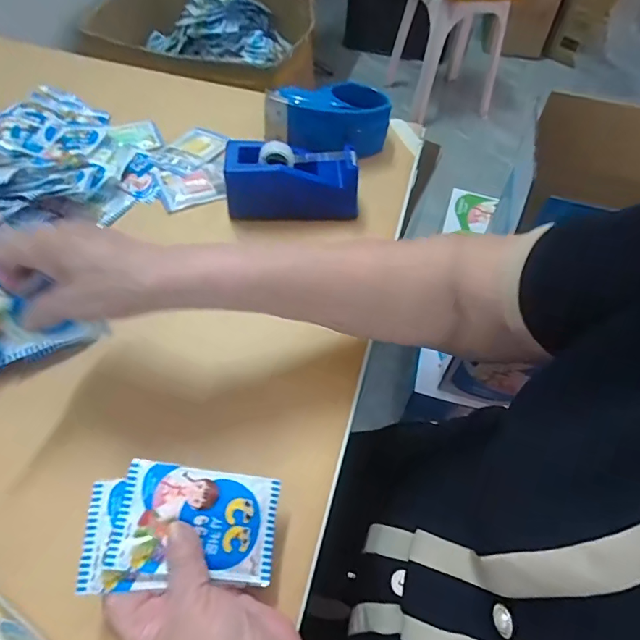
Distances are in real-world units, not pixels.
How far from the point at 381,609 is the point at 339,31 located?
2206mm

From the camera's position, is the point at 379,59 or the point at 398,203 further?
the point at 379,59

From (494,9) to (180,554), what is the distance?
178.9 cm

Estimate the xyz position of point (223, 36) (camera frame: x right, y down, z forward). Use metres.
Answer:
(-0.257, -0.755, 1.233)

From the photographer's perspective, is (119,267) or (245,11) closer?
(119,267)

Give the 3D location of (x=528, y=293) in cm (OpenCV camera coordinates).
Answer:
(13.2, -1.7, 29.4)

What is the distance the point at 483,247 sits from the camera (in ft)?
1.151

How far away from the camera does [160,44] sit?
4.504ft

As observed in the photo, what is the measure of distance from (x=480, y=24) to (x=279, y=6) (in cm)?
98.4

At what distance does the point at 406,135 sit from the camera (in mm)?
659

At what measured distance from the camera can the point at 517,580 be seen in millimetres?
254

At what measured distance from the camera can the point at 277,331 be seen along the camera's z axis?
43.3cm

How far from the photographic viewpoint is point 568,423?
252 millimetres

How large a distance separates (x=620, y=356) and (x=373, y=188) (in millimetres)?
405

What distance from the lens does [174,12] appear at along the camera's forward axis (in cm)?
133.8

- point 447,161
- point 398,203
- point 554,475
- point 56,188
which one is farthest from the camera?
point 447,161

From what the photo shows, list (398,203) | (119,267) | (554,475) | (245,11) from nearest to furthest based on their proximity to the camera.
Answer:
(554,475), (119,267), (398,203), (245,11)

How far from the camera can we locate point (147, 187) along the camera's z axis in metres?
0.555

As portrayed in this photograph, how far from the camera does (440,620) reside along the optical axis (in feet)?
1.024

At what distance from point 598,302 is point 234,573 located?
27.7 centimetres

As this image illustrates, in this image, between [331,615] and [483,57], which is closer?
[331,615]

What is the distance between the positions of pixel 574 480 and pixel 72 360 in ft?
1.291

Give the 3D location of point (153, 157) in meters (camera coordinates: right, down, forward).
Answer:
(-0.210, -0.205, 0.584)
